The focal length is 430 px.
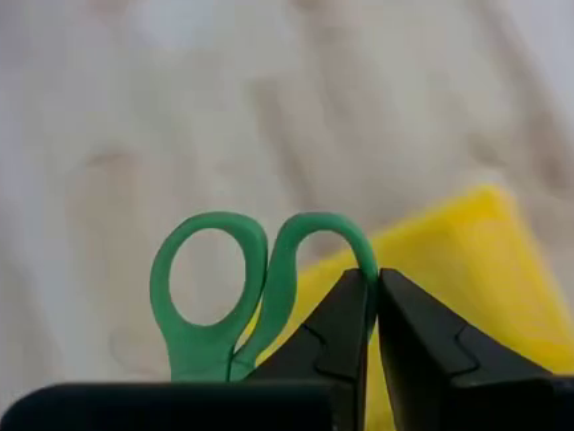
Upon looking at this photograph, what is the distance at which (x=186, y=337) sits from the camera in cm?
12.3

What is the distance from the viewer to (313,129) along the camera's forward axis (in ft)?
0.95

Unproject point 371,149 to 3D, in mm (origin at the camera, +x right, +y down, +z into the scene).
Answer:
(57, -44, 283)

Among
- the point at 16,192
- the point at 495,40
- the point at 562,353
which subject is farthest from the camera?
the point at 16,192

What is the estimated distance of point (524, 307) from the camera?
0.26 metres

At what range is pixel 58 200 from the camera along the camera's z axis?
0.30 metres

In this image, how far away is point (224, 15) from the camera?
302 mm

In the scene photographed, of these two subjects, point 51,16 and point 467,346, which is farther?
point 51,16

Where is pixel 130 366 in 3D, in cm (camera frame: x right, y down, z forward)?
(-9.9, 9.7, 28.9)

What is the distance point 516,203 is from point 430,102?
0.09 metres

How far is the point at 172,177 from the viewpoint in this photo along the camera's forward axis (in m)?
0.30

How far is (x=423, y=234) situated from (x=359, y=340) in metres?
0.22

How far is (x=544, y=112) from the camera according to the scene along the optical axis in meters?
0.27

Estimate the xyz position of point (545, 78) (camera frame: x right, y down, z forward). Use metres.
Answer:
(0.174, -0.093, 0.273)

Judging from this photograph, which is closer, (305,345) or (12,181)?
(305,345)

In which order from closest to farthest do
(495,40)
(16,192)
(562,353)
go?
(562,353)
(495,40)
(16,192)

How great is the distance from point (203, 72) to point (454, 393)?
28.2cm

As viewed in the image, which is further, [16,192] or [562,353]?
[16,192]

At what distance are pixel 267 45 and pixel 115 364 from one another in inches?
9.10

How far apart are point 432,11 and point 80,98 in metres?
0.25

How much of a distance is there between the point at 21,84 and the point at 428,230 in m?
0.29

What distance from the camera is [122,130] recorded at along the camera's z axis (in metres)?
0.30

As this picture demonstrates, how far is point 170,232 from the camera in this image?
0.29 metres
